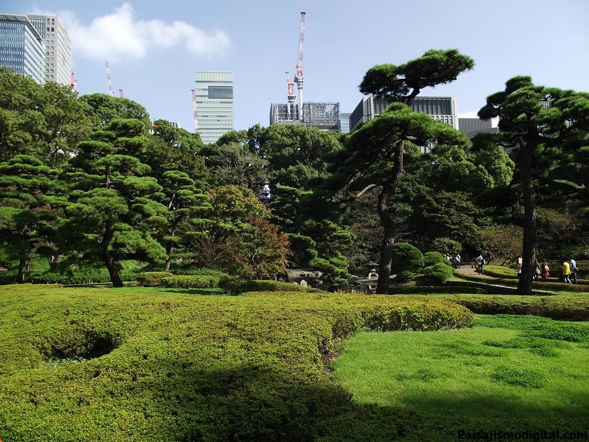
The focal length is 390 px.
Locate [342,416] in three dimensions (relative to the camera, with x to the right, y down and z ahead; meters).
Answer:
(0.31, 1.28, 2.58)

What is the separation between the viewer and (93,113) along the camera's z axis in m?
30.6

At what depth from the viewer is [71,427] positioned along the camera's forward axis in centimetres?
257

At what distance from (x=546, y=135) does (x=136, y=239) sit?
41.4 feet

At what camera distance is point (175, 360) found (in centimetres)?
363

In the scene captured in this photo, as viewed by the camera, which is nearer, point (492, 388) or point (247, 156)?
point (492, 388)

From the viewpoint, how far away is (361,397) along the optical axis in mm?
3477

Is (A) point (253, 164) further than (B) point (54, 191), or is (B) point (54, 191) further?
(A) point (253, 164)

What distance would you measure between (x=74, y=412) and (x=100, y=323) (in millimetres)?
3032

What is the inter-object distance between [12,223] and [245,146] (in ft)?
63.2

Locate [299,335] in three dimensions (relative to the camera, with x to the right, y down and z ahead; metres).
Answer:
(0.05, 1.27, 4.37)

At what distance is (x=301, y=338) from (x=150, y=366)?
1.57 m

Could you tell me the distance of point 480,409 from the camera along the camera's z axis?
3217mm

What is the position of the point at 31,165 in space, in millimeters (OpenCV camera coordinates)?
(-10192, -2154, 15258)

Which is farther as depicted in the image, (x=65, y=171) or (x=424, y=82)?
(x=65, y=171)

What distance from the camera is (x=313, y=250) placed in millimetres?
16688

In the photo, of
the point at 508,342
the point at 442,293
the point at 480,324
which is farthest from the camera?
the point at 442,293

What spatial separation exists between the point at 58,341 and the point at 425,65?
10.1 metres

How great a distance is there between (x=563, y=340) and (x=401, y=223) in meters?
19.5

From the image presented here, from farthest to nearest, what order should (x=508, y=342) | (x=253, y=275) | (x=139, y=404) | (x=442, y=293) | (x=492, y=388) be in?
(x=253, y=275), (x=442, y=293), (x=508, y=342), (x=492, y=388), (x=139, y=404)

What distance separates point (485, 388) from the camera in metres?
3.64

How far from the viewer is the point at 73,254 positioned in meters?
14.2

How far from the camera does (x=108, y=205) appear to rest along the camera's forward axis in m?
12.2
